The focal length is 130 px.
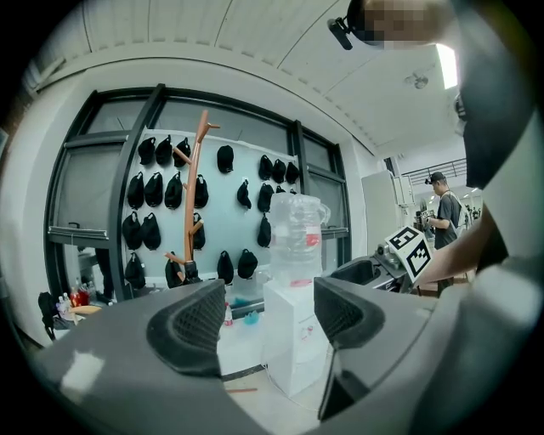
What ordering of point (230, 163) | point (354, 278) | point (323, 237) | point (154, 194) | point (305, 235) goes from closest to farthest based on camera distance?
1. point (354, 278)
2. point (305, 235)
3. point (154, 194)
4. point (230, 163)
5. point (323, 237)

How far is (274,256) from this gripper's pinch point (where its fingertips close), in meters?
0.558

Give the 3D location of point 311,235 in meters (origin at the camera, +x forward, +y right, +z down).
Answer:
(0.578, 0.183, 0.086)

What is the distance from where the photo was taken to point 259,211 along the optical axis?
1190 millimetres

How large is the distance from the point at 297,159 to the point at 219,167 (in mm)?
910

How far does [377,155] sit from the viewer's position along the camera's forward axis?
244.1 centimetres

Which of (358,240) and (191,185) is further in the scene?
(358,240)

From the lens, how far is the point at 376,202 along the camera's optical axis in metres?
1.487

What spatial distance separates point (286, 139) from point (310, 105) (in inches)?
21.88

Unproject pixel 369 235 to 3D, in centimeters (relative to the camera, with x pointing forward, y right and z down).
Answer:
(155.5, 137.4, 26.2)

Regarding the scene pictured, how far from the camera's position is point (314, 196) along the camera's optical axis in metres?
1.543

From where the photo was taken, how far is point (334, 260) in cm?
186.7

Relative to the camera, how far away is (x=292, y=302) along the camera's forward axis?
1.586 ft

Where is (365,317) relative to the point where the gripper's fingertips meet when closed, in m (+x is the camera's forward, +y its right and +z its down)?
(-0.073, 0.030, -0.013)

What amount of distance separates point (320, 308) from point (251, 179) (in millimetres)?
1203

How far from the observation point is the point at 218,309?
0.074m

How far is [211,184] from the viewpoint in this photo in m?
0.999

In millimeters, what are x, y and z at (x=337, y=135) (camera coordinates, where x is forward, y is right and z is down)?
(1756, 1074, -1339)

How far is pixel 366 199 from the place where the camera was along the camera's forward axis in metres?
1.607

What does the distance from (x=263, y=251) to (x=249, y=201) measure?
477 mm

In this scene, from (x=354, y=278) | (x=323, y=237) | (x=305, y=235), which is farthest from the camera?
(x=323, y=237)

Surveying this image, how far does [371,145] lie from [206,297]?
11.314 ft

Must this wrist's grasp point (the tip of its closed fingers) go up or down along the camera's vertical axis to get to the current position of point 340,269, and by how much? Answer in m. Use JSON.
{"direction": "down", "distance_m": 0.064}

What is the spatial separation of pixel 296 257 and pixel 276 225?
183mm

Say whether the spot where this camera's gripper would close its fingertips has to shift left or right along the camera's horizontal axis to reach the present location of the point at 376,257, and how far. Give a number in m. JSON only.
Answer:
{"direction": "right", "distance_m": 0.225}

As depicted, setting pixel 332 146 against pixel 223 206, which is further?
pixel 332 146

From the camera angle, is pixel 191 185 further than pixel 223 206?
No
